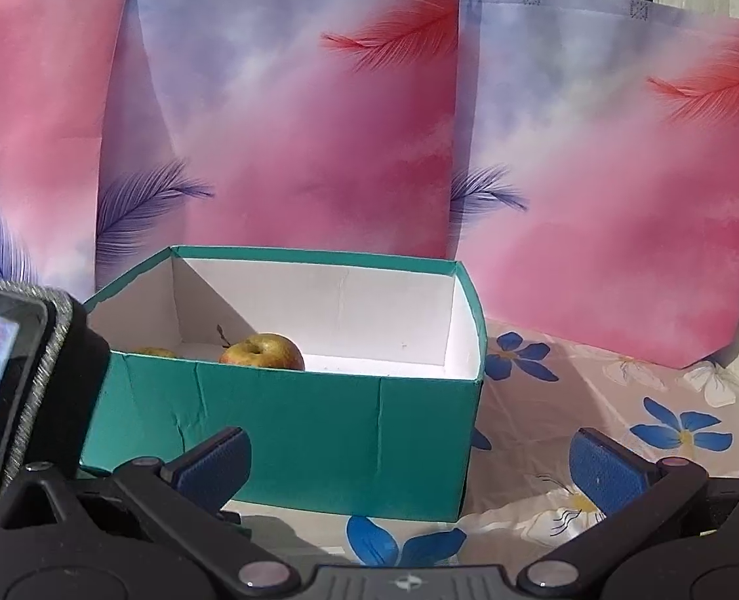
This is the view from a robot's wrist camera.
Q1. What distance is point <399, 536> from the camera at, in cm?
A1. Along the camera's viewing axis, point <399, 536> is 27.5 centimetres out.

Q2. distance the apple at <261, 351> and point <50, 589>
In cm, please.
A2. The straight-line distance between the apple at <261, 351> and point <50, 589> is 33.1 centimetres.

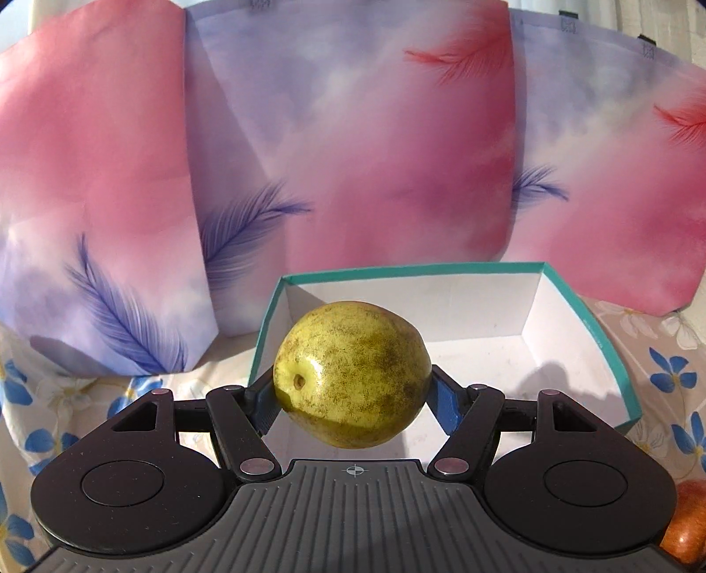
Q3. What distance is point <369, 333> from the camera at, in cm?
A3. Along the camera's viewing axis, point <369, 333> is 11.2 centimetres out.

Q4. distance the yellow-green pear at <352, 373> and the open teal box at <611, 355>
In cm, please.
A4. The straight-line distance between the yellow-green pear at <352, 373> and the open teal box at <611, 355> is 23.8 centimetres.

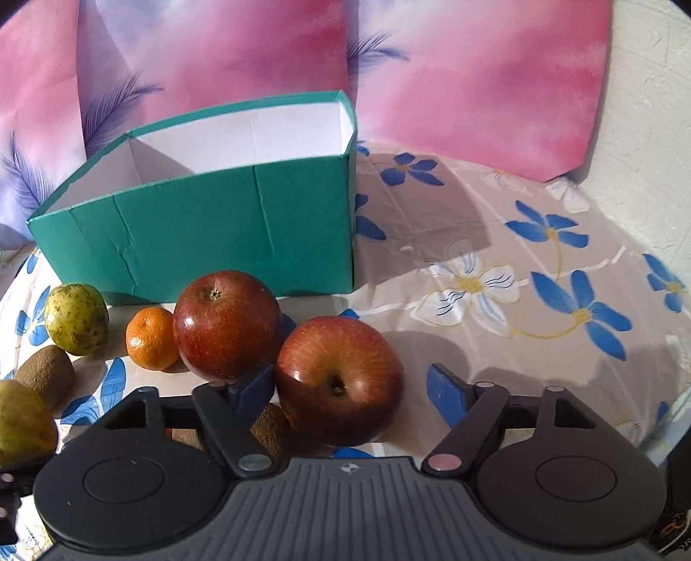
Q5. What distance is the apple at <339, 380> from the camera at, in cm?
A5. Along the camera's viewing axis, the apple at <339, 380> is 14.0 centimetres out.

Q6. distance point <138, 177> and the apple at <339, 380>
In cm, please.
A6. The straight-line distance between point <138, 177> and the apple at <339, 380> is 38.0 centimetres.

